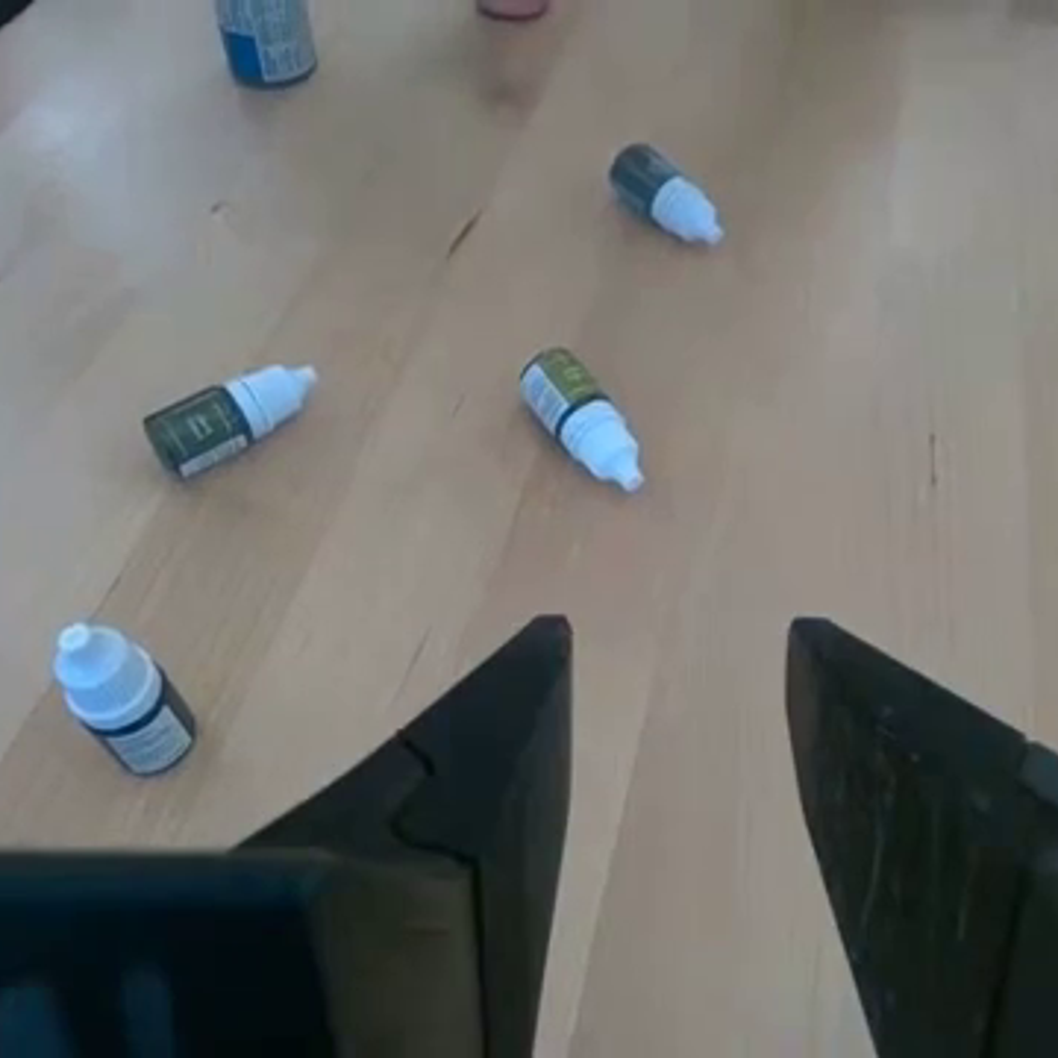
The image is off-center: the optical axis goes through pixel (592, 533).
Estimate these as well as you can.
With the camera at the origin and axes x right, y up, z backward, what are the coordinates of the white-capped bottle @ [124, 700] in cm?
[-9.3, -3.5, -19.1]
